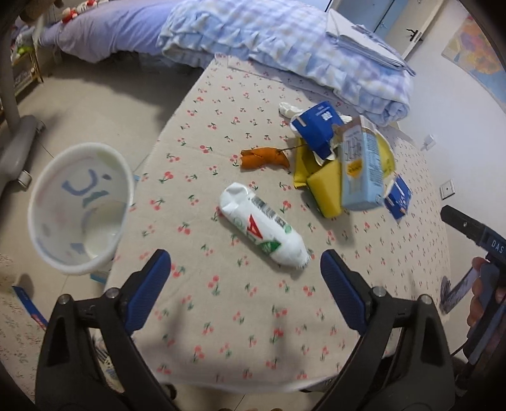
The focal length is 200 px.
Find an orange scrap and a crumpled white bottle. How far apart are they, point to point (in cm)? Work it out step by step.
Orange scrap: pixel (264, 157), depth ≈ 25.2 cm
Crumpled white bottle: pixel (264, 226), depth ≈ 18.9 cm
Offset in the image plane ≈ 8.1 cm
Depth offset = 25.2 - 18.9 = 6.3 cm
Total distance = sqrt(offset in the image plane^2 + depth offset^2) = sqrt(8.1^2 + 6.3^2) = 10.3 cm
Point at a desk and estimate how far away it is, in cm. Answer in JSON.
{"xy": [240, 316], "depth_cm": 17.3}
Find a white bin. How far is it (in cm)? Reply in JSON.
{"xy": [80, 208], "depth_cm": 28.5}
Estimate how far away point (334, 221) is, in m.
0.255
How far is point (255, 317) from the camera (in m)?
0.176
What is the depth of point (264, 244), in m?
0.190
